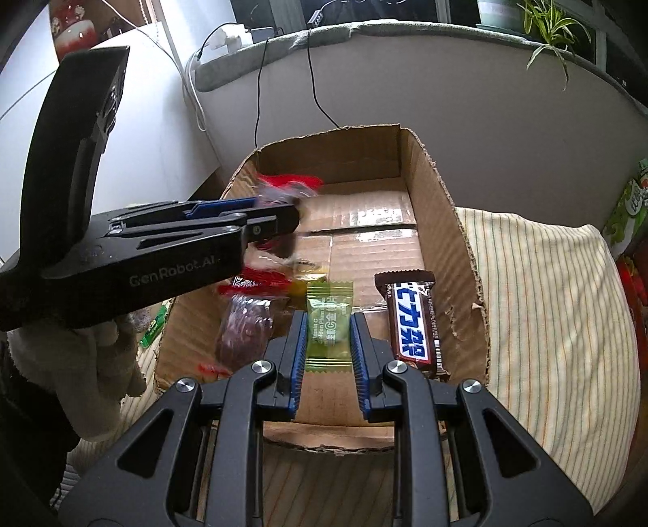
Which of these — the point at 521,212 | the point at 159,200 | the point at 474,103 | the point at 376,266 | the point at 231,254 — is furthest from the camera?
the point at 159,200

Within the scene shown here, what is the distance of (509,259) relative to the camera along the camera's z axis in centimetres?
17.3

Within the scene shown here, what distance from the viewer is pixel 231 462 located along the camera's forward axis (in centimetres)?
3.8

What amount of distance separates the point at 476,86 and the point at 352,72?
9.31 inches

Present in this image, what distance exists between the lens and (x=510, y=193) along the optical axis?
0.449 meters

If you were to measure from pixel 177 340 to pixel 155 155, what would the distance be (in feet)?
1.854

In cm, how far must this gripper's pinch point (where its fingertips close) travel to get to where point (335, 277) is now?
7.1

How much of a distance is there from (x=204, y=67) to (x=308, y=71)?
0.933 feet

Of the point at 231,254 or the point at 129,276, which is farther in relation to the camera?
the point at 231,254

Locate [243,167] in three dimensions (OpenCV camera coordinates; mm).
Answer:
(-83, -91, 235)

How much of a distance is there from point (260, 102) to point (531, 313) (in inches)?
23.74

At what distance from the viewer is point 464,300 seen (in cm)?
11.6

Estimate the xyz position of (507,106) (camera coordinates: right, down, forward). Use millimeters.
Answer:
(344, -283, 315)

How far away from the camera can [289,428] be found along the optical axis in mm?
121

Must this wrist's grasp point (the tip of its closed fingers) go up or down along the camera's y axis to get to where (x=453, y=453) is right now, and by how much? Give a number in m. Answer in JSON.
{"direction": "down", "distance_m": 0.025}

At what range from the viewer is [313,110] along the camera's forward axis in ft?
1.535

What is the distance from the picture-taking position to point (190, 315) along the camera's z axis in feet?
0.483

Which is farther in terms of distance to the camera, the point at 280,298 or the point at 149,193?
the point at 149,193

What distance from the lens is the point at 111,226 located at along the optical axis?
0.099 metres

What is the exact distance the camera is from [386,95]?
400mm

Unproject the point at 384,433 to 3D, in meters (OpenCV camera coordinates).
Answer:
(0.033, 0.100, 0.112)

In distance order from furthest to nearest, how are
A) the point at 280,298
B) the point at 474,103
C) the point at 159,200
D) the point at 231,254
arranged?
the point at 159,200, the point at 474,103, the point at 280,298, the point at 231,254

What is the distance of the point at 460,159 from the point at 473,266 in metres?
0.449

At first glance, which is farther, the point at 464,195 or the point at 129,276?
the point at 464,195

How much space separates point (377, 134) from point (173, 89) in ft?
1.940

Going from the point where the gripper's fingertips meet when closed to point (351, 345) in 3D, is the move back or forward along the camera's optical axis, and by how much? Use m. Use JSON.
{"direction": "back", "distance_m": 0.022}

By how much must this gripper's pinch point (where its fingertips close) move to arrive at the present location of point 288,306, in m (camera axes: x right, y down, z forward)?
(-0.026, -0.003, 0.033)
